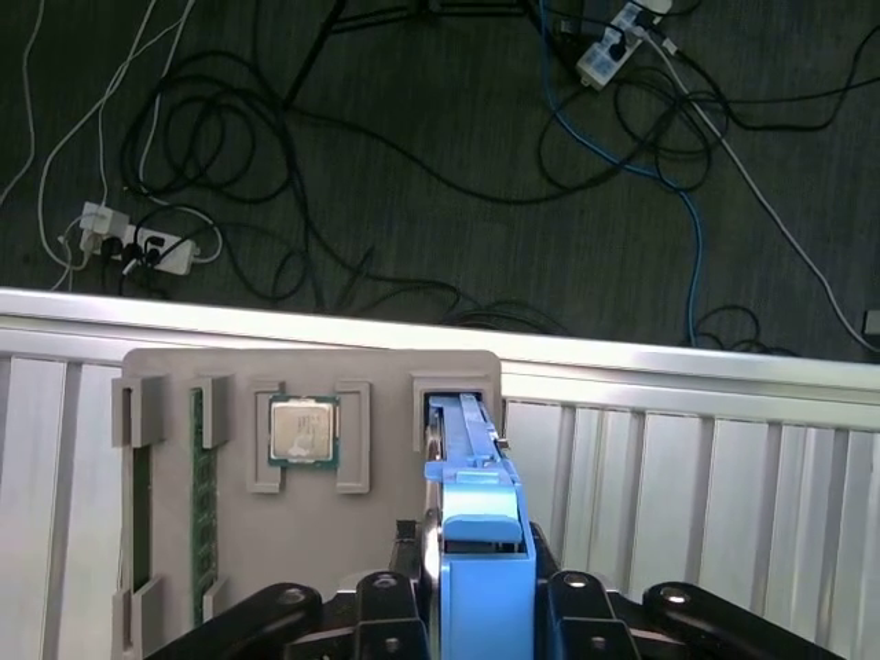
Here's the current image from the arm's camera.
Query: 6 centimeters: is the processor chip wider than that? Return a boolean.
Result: False
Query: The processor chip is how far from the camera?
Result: It's about 28.2 centimeters away.
